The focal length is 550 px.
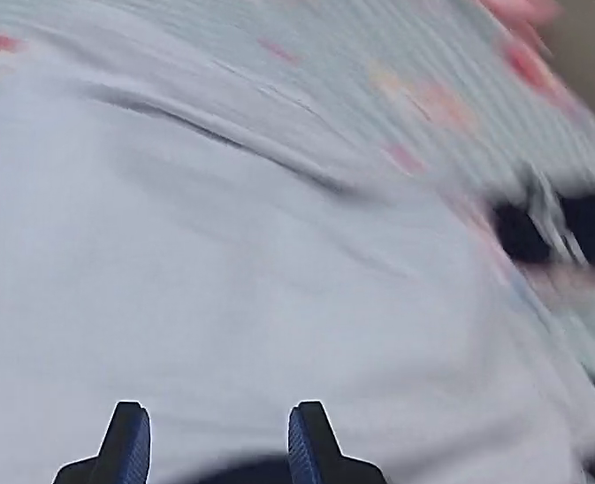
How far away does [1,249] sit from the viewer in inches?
7.48

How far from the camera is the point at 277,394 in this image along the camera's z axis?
0.220m

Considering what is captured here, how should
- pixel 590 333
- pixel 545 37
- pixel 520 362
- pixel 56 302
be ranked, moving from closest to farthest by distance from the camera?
pixel 56 302 → pixel 520 362 → pixel 590 333 → pixel 545 37

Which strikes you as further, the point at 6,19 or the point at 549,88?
the point at 549,88

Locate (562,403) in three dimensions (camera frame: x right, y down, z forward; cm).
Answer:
(18.4, 10.4, 32.8)

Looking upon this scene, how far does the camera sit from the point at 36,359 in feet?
0.561

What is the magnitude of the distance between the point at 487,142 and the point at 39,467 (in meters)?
0.641

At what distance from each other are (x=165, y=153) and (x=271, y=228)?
0.071m

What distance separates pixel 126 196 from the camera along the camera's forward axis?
24.2 cm

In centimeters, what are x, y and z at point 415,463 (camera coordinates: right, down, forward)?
(5.8, 10.1, 23.5)

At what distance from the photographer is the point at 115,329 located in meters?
0.196

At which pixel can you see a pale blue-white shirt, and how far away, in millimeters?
(87, 267), 207 millimeters

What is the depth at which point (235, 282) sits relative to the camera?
0.813ft

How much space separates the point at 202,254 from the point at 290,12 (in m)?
0.590

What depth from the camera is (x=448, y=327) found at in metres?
0.286

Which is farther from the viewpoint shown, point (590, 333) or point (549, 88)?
point (549, 88)

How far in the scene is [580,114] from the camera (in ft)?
2.684

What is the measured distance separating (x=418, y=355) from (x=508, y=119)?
1.822 feet
